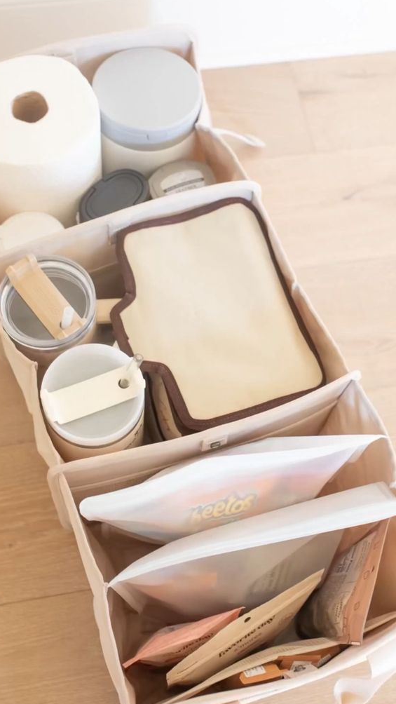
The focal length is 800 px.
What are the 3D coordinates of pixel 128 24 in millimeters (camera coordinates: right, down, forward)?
(-103, -486, 1174)

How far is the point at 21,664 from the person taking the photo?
0.91 m

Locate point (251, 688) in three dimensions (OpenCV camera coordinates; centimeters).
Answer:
(5, 28, 69)

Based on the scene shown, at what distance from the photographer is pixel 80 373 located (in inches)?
30.3

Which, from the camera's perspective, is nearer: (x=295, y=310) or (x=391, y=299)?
(x=295, y=310)

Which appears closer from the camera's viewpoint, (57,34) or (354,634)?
(354,634)

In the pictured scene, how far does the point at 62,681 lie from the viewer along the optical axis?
91cm

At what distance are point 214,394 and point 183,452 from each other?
0.06 m

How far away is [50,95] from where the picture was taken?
86cm

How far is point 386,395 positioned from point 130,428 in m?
0.45

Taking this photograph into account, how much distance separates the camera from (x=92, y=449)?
2.45 feet

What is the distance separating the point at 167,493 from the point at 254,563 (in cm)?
13

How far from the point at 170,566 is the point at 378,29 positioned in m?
0.97

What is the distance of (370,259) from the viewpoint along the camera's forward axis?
3.82 feet

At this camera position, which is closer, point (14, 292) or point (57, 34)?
point (14, 292)

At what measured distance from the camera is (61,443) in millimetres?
760

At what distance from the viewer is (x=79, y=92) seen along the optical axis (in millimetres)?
865

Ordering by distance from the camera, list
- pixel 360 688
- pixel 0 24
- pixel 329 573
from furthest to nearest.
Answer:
1. pixel 0 24
2. pixel 329 573
3. pixel 360 688

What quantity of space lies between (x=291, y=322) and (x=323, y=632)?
31 centimetres

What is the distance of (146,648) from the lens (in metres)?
0.74

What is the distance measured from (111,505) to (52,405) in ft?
0.36

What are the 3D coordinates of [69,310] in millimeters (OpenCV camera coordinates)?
(-125, -40, 781)

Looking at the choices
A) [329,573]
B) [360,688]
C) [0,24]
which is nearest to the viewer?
[360,688]
